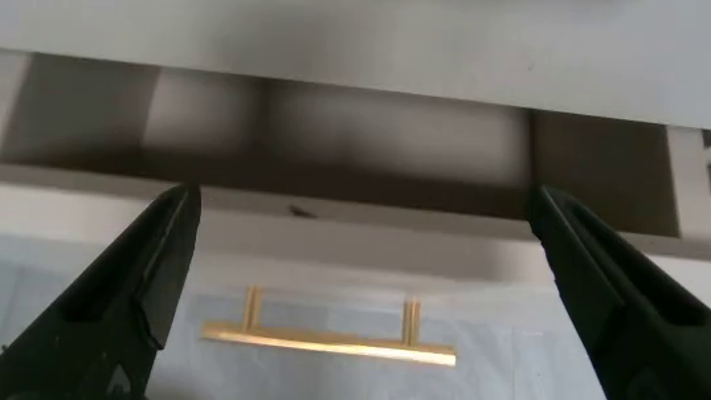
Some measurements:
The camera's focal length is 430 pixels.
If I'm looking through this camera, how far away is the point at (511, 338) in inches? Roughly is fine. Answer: 25
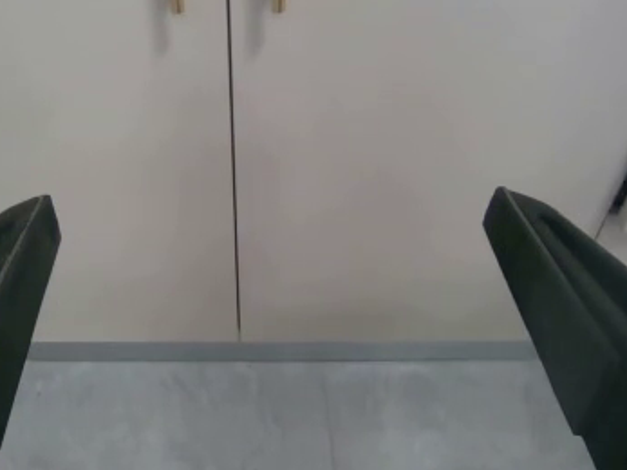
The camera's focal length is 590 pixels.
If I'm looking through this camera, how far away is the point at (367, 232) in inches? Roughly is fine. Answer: 25
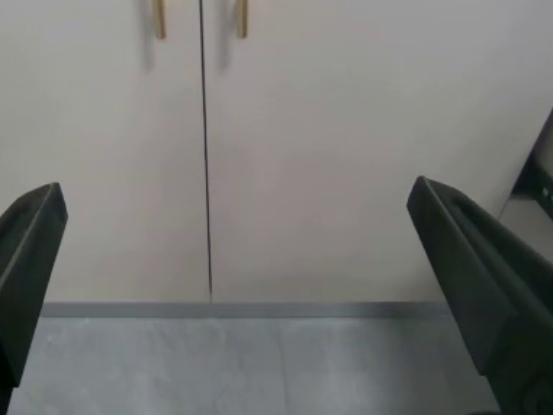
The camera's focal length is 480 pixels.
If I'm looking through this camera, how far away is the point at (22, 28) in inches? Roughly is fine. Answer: 17
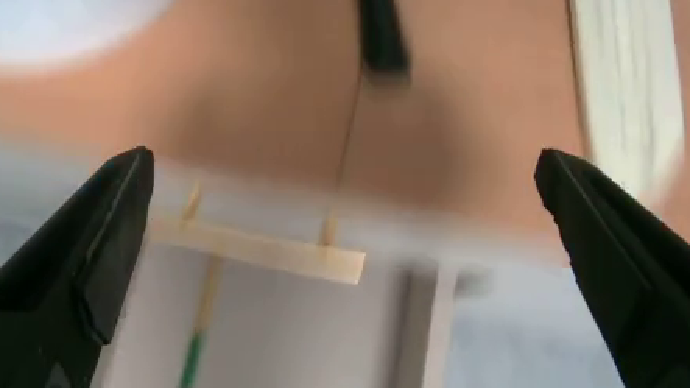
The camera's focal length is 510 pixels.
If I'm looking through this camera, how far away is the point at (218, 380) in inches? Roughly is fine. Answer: 22
